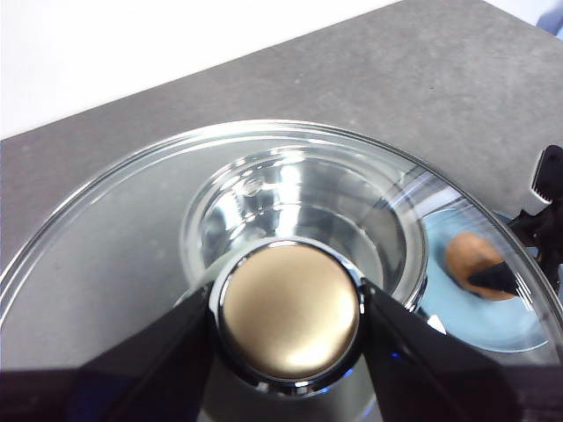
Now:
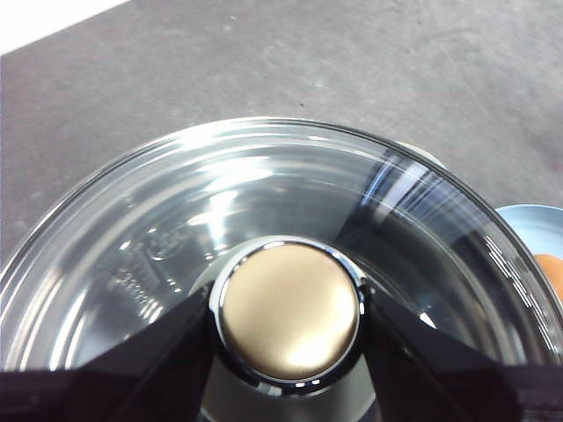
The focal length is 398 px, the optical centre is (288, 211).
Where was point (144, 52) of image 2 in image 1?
[242, 92]
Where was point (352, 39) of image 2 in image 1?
[381, 95]
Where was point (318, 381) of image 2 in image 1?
moved
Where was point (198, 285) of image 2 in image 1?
moved
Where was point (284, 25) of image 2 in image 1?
[335, 82]
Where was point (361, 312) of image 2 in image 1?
moved
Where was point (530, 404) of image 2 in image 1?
on the gripper
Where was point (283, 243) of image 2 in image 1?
moved
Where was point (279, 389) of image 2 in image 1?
moved
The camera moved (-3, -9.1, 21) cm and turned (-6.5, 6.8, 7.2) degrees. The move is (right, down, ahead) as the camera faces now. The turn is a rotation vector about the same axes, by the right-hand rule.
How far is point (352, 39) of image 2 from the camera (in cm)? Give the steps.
Match in image 1: (381, 95)
Lens distortion: small
With the camera's turn undone = (381, 95) rotated by (6.5, -6.8, -7.2) degrees = (317, 39)
Disparity in x = 317 - 352 = -35 px
Pixels from centre = 317 - 288 = 29 px
Depth = (focal length · move right - pixels from centre · move ahead) / disparity = (398 · (-3) - 29 · 21) / (-35) = (-1194 - 609) / (-35) = -1803 / (-35) = 51.5 cm
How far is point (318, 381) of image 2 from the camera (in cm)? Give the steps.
Match in image 1: it moved, so can't triangulate
Depth ≈ 9.9 cm
